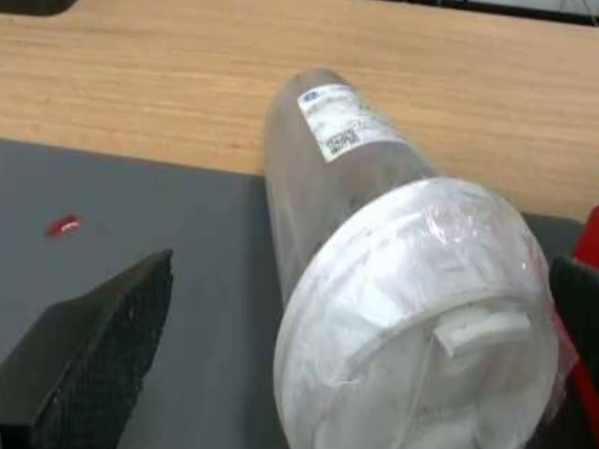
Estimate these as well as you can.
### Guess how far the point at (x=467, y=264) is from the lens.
108 millimetres

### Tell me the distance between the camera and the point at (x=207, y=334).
202 millimetres

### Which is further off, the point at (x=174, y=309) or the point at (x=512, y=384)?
The point at (x=174, y=309)

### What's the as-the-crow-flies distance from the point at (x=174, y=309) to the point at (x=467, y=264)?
144 millimetres

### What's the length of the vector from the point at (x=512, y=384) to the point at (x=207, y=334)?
127 millimetres

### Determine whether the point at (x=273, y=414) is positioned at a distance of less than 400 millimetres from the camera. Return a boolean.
True

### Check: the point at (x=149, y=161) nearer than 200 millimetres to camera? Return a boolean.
False

